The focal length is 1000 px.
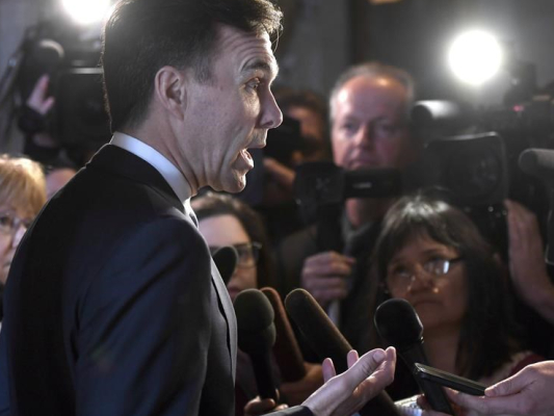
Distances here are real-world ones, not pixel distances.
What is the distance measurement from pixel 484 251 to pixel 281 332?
65 cm

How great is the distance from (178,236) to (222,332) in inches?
7.8

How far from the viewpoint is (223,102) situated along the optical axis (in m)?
1.44

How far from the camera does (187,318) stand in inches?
49.7

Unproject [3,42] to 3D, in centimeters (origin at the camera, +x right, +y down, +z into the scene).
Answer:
(-123, -74, 455)

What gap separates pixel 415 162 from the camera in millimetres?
2951

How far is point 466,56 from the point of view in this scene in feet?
9.68

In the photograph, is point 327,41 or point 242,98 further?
point 327,41

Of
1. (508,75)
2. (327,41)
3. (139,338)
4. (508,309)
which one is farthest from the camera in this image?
(327,41)

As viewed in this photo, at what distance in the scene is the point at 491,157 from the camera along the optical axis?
261 cm

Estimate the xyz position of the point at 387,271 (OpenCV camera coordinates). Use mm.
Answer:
(279, 162, 2521)

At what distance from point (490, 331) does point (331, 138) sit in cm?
145

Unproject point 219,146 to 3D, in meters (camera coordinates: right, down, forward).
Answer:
(-0.08, -0.09, 1.45)

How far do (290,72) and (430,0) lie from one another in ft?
4.13

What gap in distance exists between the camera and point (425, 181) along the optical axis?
286 cm

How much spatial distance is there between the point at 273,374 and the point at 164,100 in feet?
2.79

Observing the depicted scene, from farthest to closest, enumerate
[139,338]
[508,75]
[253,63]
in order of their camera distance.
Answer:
[508,75]
[253,63]
[139,338]

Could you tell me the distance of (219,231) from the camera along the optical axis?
9.10 ft

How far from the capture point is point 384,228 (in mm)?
2612

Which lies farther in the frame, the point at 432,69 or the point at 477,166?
the point at 432,69

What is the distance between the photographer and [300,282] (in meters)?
2.95

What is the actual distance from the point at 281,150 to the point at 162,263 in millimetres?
2073

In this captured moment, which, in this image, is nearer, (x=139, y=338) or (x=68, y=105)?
(x=139, y=338)
